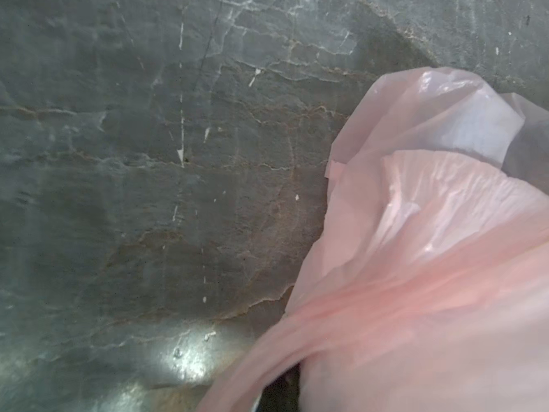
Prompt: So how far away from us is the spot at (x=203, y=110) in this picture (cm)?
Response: 10.9

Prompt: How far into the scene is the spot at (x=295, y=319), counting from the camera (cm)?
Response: 9.9

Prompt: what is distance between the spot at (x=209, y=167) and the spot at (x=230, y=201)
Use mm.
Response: 15

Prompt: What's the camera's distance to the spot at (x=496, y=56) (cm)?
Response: 19.8

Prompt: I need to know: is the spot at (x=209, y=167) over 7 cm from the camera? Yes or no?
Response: Yes

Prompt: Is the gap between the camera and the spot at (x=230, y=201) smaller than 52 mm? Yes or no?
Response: No

